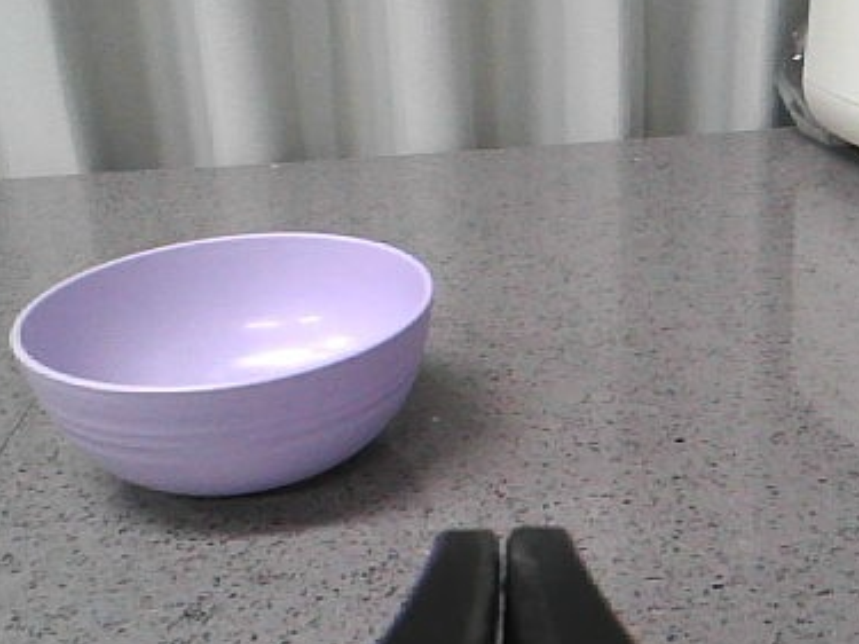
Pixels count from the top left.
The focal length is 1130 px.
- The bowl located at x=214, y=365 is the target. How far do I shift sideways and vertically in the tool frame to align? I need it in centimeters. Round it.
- Left 11 cm, down 9 cm.
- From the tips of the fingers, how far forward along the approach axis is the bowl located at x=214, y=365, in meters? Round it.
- Approximately 0.29 m.
